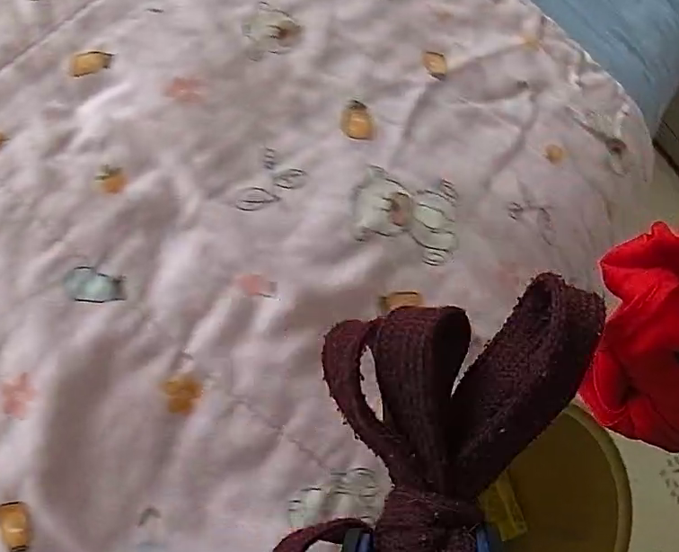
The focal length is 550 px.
true distance the spot at 482,332 to the spot at 247,424: 12.6 cm
measured depth of the spot at 247,424: 21.9 cm
farther target (the spot at 226,203, the spot at 621,235): The spot at 621,235
front-most of the spot at 482,332, the spot at 148,297: The spot at 148,297
